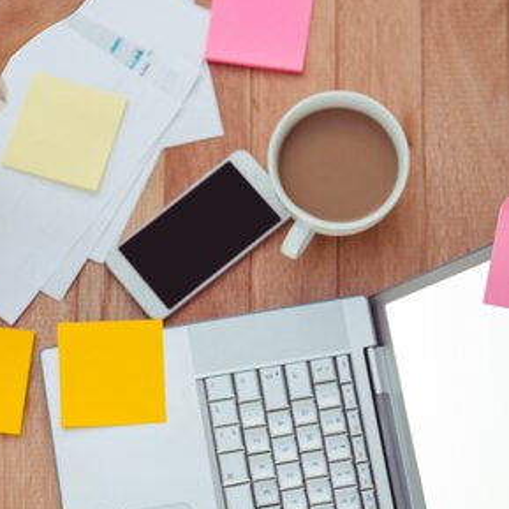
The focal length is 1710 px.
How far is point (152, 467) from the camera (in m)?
1.20
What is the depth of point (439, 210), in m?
1.25
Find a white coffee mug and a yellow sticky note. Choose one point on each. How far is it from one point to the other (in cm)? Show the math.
White coffee mug: at (302, 213), depth ≈ 119.3 cm
Yellow sticky note: at (66, 131), depth ≈ 127.4 cm
Difference in the image plane ≈ 18.1 cm
Depth difference = 127.4 − 119.3 = 8.1 cm
Distance = √(difference in the image plane² + depth difference²) = √(18.1² + 8.1²) = 19.8 cm
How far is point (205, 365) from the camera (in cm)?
119.5
